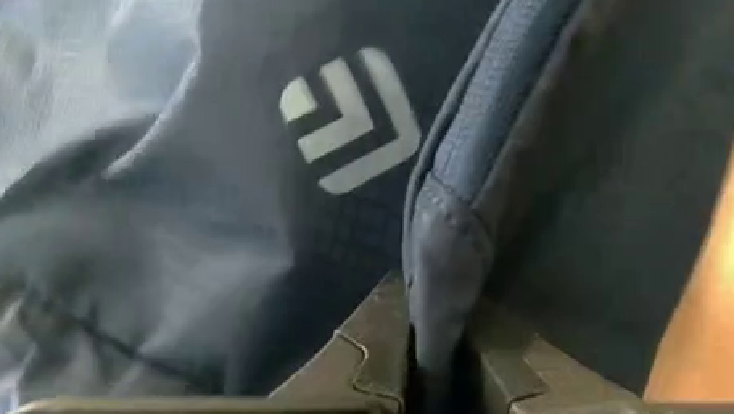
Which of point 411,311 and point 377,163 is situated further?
point 377,163

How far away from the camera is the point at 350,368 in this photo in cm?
6.5

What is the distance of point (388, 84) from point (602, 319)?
77mm

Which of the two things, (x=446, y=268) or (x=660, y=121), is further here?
(x=660, y=121)

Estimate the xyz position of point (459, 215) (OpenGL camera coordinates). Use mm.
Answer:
(15, -1, -86)

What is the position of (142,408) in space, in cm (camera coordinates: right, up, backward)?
(-1.5, -1.3, -3.4)

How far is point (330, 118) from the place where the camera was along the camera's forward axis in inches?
5.18

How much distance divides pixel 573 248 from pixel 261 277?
0.078m

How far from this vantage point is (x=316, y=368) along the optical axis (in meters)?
0.065

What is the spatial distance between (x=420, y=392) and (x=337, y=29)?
89 mm

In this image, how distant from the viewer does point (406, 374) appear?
66mm

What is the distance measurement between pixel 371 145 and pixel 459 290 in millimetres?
56

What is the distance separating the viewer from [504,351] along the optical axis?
70 millimetres

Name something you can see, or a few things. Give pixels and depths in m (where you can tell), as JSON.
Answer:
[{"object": "pale chevron logo", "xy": [350, 118], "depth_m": 0.131}, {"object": "backpack", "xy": [174, 182]}]

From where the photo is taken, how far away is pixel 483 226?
8.6 cm

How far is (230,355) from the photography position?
5.40 inches

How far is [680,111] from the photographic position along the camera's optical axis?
0.417 ft
